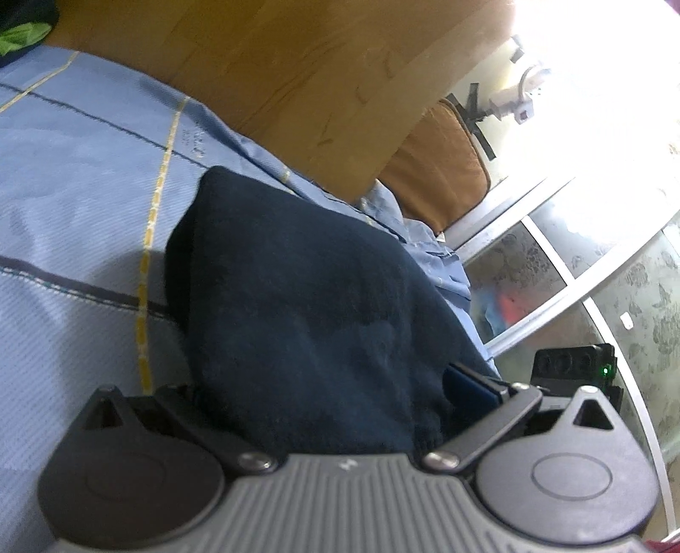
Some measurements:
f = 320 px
**Question:** Give the depth of the surface at (512,225) relative to the camera. I need it in cm.
**Answer:** 70.2

**Question:** Is it the surface at (570,83) or the surface at (130,145) that's closer to the camera?
**Answer:** surface at (130,145)

**Question:** Please tell me the depth of the surface at (421,99) as seen from the camera. I need it in cm.
**Answer:** 43.0

**Question:** Is the camera more than 6.5 cm away from the surface at (126,230)? Return a boolean.
**Answer:** True

**Question:** Please estimate how far the surface at (421,99) lies from the surface at (570,83). I need it in cm.
**Answer:** 36.1

**Question:** Please report the distance between the lens and the surface at (591,109). I need it in cm.
**Answer:** 49.3

